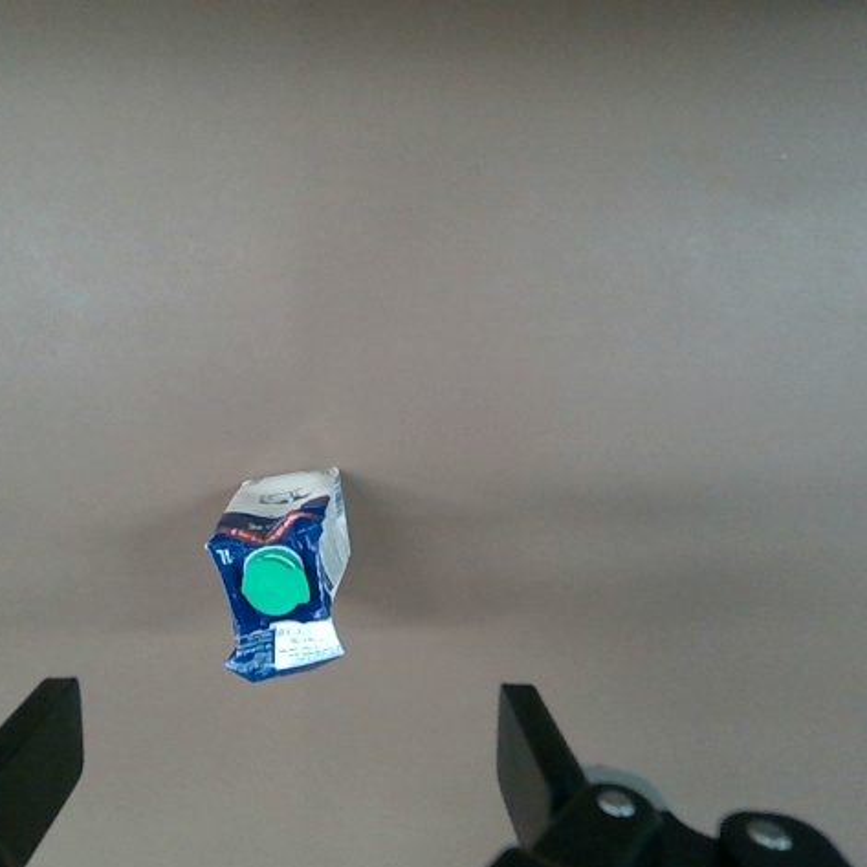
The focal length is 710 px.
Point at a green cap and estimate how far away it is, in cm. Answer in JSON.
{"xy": [275, 587], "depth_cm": 35.2}
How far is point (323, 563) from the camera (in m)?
0.374
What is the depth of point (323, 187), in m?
0.519
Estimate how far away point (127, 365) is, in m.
0.538
